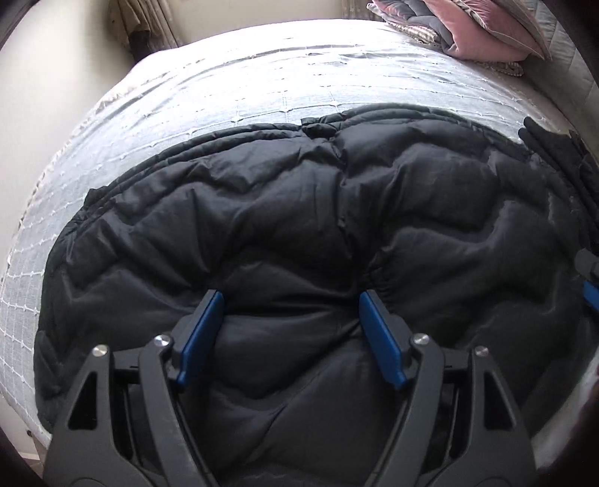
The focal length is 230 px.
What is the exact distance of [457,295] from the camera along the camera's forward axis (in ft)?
0.347

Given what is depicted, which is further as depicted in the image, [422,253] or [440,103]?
[440,103]

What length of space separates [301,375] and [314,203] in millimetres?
96

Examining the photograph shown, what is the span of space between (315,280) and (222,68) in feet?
1.887

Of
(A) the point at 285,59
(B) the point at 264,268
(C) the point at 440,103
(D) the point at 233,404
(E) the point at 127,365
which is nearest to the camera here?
(E) the point at 127,365

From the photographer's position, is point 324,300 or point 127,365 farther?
point 324,300

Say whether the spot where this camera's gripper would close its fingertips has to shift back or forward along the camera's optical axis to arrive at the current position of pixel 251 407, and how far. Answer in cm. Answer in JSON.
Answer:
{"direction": "back", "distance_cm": 4.0}

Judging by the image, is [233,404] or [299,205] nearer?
[233,404]

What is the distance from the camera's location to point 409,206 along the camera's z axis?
131 mm

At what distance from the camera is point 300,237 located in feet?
0.429

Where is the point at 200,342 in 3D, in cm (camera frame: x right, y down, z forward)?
(-3.7, 4.2, 8.3)

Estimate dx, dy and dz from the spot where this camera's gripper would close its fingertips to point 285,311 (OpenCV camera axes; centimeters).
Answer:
(-0.3, 0.4, -1.1)

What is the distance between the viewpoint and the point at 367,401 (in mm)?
86

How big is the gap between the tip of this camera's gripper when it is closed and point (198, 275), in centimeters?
5.8

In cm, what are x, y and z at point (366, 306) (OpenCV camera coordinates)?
(3.7, 3.3, 10.7)

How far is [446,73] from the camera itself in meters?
0.349

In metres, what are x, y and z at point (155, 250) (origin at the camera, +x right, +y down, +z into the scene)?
(-0.089, 0.007, 0.132)

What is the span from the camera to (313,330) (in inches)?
4.41

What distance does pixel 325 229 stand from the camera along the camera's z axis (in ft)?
0.428

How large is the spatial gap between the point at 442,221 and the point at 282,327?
11.7cm

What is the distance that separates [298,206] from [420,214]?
0.078m

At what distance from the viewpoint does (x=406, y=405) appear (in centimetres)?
4.7

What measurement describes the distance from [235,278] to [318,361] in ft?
0.211

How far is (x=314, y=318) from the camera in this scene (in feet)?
0.383

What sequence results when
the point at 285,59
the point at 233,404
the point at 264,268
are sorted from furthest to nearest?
the point at 285,59 → the point at 264,268 → the point at 233,404

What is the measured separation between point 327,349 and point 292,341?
0.019 metres

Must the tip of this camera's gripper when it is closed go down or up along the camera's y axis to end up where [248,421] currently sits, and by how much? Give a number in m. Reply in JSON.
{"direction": "down", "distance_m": 0.051}
